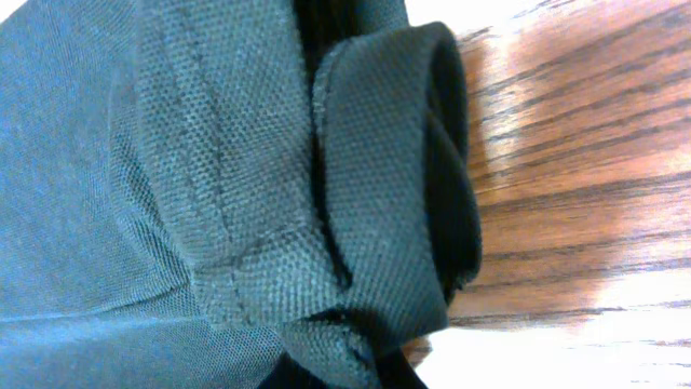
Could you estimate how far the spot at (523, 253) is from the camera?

around 7.8 centimetres

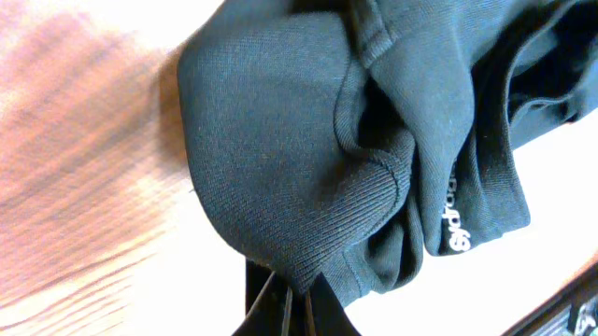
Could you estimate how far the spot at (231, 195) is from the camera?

around 11.4 centimetres

